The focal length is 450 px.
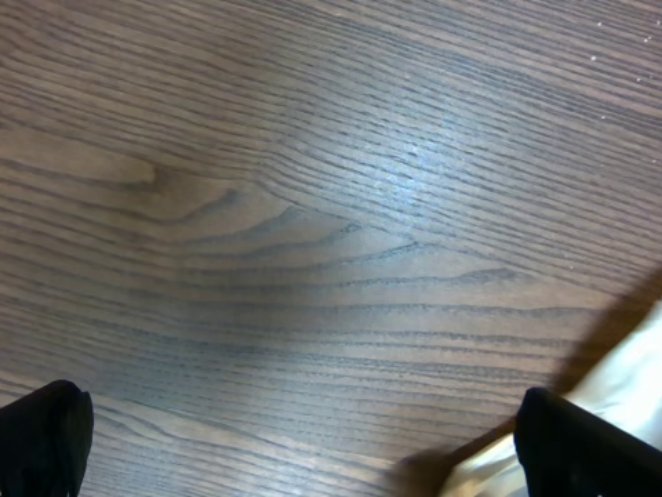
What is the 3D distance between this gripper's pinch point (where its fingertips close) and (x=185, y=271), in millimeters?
141

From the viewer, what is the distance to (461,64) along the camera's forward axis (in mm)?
216

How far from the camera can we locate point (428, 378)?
9.46 inches

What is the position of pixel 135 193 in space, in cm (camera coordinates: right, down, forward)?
(-9.4, -2.6, 20.9)

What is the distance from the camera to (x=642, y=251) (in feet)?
0.791

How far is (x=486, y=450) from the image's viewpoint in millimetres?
251

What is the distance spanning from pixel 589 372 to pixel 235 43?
0.248 metres

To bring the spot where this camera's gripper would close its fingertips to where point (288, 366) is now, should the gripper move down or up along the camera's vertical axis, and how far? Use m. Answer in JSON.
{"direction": "down", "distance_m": 0.027}

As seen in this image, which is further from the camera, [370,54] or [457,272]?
[457,272]

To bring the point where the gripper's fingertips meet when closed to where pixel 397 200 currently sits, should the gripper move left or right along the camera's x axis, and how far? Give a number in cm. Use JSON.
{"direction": "right", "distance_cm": 4.0}

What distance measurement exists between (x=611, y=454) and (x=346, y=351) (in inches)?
6.56

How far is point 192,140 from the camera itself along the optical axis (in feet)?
0.683

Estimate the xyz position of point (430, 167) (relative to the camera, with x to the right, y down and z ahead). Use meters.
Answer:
(0.048, -0.039, 0.222)

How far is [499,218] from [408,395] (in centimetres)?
10.3

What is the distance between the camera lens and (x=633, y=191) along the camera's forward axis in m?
0.235

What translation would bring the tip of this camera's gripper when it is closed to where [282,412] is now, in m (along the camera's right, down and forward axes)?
(-0.019, 0.052, 0.140)

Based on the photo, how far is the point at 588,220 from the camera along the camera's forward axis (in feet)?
0.771

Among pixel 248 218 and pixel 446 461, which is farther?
pixel 446 461

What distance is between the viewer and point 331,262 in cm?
22.5

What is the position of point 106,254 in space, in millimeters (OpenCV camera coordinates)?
(-110, 3, 212)

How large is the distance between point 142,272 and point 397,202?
0.131 m

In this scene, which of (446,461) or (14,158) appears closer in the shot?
(14,158)

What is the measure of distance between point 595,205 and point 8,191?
28.8cm

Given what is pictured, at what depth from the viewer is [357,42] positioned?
0.686 feet

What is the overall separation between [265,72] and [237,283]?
10.2 cm
